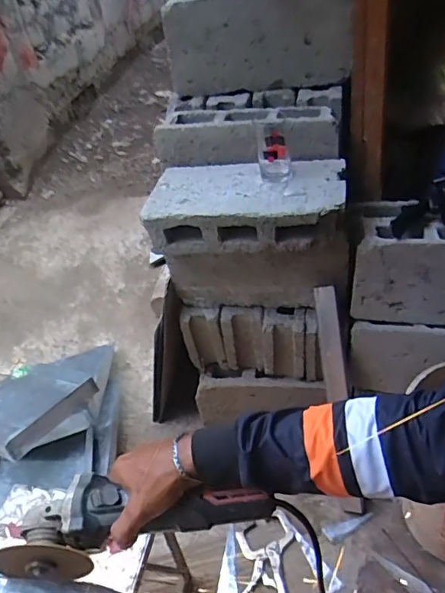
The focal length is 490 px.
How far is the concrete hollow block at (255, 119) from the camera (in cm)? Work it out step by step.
Endpoints: (153, 133), (340, 122)
True size ~ 41.5 cm
Size in the image = sqrt((340 - 153)**2 + (133 - 122)**2) = 187 px
Distance from the camera = focal length * true size / size in the image = 490 * 41.5 / 187 = 108.7 cm
